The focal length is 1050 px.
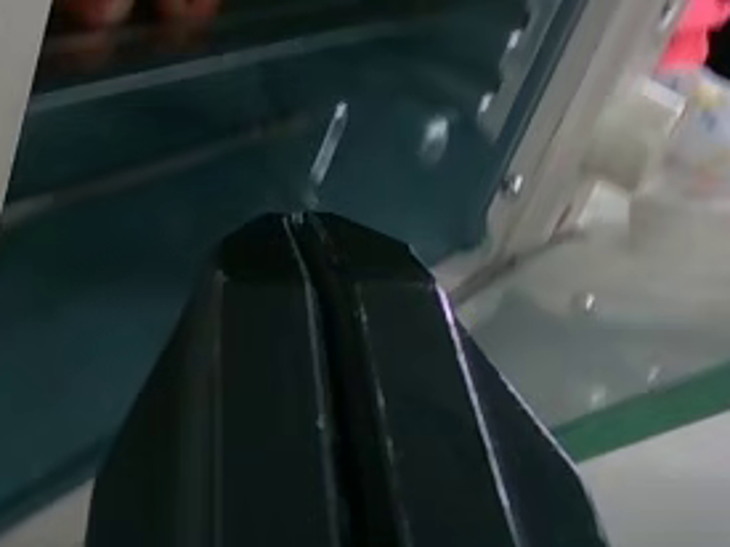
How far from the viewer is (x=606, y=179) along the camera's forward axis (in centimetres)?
38.6

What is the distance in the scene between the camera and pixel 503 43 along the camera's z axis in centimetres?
35.9

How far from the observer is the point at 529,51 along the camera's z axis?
14.03 inches

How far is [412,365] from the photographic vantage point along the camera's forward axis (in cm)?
7.1

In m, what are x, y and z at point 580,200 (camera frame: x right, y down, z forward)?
(0.078, -0.027, 0.396)

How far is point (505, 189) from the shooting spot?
0.38 meters

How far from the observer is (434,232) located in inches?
14.42

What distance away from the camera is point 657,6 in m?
0.34

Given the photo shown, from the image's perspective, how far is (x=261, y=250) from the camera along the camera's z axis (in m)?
0.09

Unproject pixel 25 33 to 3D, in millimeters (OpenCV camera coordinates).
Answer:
(-34, -24, 100)

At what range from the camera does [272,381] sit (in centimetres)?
6.7

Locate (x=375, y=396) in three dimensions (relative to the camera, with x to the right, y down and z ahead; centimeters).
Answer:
(0.1, 0.8, 6.7)
